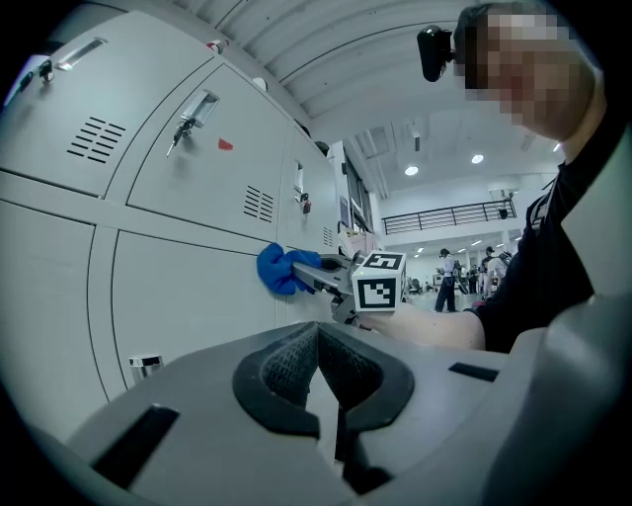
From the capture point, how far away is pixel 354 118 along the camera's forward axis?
43.64 inches

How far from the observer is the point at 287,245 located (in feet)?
1.123

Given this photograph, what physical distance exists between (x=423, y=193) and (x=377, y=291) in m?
6.437

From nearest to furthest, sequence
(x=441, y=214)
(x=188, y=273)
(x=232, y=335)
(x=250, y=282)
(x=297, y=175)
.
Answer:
(x=188, y=273), (x=232, y=335), (x=250, y=282), (x=297, y=175), (x=441, y=214)

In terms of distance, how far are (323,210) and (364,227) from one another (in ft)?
11.688

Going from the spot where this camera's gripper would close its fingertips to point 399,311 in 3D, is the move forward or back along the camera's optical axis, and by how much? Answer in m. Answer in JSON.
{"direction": "forward", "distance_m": 0.110}

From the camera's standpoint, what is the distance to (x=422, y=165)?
4.093 meters

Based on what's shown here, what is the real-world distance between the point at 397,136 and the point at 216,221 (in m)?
5.277

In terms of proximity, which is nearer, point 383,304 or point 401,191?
point 383,304

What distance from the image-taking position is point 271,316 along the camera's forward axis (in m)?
0.273

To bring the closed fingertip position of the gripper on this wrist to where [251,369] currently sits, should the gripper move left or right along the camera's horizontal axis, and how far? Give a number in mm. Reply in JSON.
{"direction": "left", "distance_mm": 37}

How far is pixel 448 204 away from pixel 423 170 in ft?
5.172

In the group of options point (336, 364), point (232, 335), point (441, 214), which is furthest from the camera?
point (441, 214)

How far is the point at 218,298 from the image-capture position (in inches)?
7.67

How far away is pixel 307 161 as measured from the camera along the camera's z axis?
18.19 inches

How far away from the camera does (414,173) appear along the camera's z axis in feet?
14.554

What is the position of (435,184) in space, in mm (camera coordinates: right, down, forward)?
(4565, -2586, 4525)

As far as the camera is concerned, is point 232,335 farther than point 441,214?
No

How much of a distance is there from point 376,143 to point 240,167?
5143 mm

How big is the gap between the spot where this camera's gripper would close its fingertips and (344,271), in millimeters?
156

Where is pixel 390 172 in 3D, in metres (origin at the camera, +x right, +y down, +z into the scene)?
(2.663, -2.864, 4.688)

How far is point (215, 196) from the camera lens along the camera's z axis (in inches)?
8.05

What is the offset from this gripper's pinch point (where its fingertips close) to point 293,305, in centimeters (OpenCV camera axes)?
(-6.1, 7.3, 22.3)

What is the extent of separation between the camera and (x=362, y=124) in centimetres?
110.0

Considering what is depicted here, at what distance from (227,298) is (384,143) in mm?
5373

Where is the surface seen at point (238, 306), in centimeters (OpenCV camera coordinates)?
(-12.8, 9.0, 22.0)

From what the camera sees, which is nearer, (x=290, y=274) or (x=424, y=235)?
(x=290, y=274)
